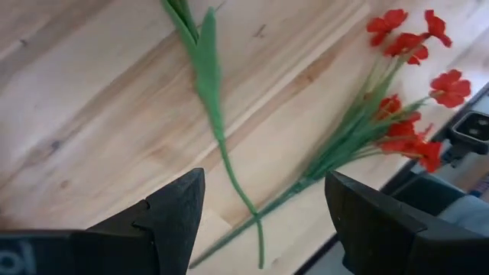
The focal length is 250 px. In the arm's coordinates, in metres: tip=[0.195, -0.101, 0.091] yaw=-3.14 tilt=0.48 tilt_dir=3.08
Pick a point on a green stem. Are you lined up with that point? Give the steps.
Green stem: pixel (221, 141)
Where the gripper would land: (199, 121)
Offset right in the picture ≈ 0.018 m
Offset up in the picture ≈ -0.020 m
Picture right, in the arm's axes = (cos(yaw), sin(yaw)) = (cos(-3.14), sin(-3.14)) = (-1.000, -0.002)
Picture up, in the arm's axes = (-sin(yaw), cos(yaw)) = (0.002, -1.000)
Move = offset right × picture right + offset up × picture up = 0.018 × (-1.000, -0.002) + (-0.020) × (0.002, -1.000) = (-0.018, 0.020) m
New position = tip + move = (0.195, -0.101) + (-0.018, 0.020) = (0.177, -0.081) m
Length of the move = √((-0.018)² + 0.020²) = 0.027 m
Lined up (within 0.02 m)? 0.027 ≥ 0.02, so no
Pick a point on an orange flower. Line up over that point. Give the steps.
Orange flower: pixel (451, 92)
Where the gripper would land: (199, 121)
Offset right in the picture ≈ 0.233 m
Offset up in the picture ≈ 0.013 m
Picture right, in the arm's axes = (cos(yaw), sin(yaw)) = (cos(-3.14), sin(-3.14)) = (-1.000, -0.002)
Picture up, in the arm's axes = (-sin(yaw), cos(yaw)) = (0.002, -1.000)
Move = offset right × picture right + offset up × picture up = 0.233 × (-1.000, -0.002) + 0.013 × (0.002, -1.000) = (-0.233, -0.013) m
New position = tip + move = (0.195, -0.101) + (-0.233, -0.013) = (-0.038, -0.114) m
Length of the move = √((-0.233)² + (-0.013)²) = 0.233 m
Lined up before the move (within 0.02 m)? 0.233 ≥ 0.02, so no
